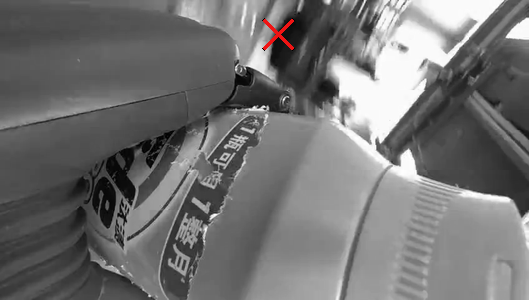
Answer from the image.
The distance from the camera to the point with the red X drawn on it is 98.4 cm.
